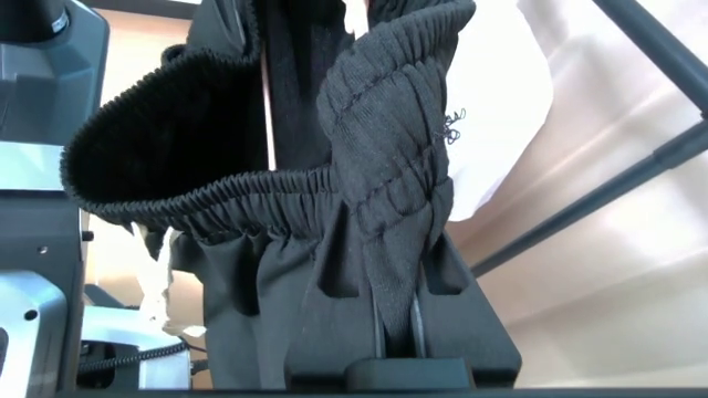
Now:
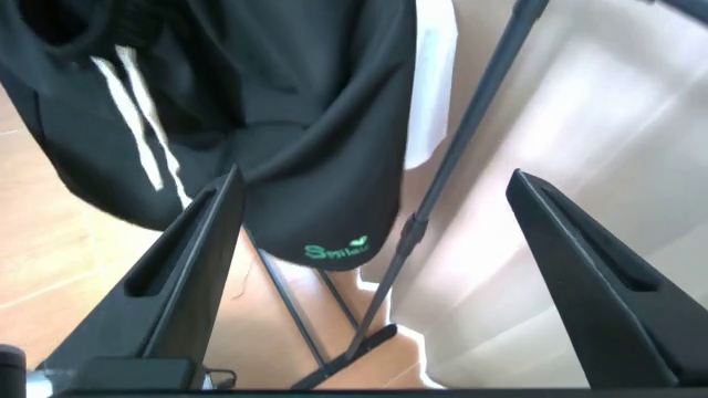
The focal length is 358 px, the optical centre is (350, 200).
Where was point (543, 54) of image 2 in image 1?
[615, 170]
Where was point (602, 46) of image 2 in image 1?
[672, 185]
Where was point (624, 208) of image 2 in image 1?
[641, 322]
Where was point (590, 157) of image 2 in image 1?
[624, 269]
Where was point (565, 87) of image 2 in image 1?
[624, 204]
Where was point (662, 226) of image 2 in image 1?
[672, 349]
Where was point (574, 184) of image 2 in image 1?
[600, 285]
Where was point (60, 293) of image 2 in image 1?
hidden
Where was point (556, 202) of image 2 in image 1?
on the gripper
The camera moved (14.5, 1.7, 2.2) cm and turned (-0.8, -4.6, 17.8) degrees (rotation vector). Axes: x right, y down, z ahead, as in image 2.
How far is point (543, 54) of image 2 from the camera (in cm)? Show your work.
Match in image 1: (615, 170)
Lens distortion: small
Without the rotation = (615, 170) rotated by (0.8, 4.6, -17.8) degrees = (638, 73)
Parallax in x = 638 - 543 = 95 px
Pixels from centre = 638 - 350 = 288 px
Depth = (focal length * move right - pixels from centre * move ahead) / parallax = (358 * 14.5 - 288 * 2.2) / 95 = (5191 - 633.6) / 95 = 4557.4 / 95 = 48.0 cm
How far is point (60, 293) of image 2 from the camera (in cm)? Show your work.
Match in image 1: hidden, so can't triangulate
Estimated depth ≈ 106.4 cm
